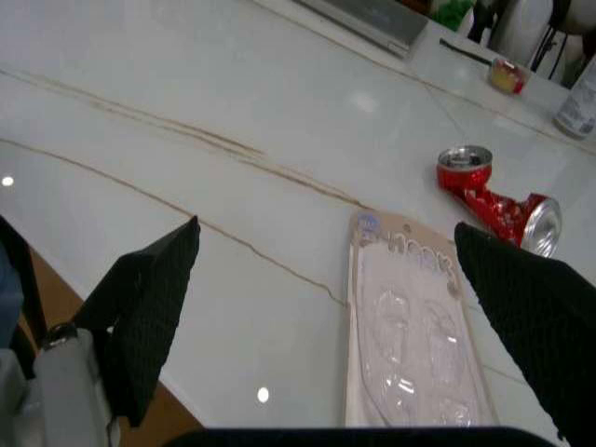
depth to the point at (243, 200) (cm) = 28
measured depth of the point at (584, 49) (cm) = 73
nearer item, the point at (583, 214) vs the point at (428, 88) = point at (583, 214)
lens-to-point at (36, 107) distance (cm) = 29
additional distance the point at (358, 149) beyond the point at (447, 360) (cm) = 14
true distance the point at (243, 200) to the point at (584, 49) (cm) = 94
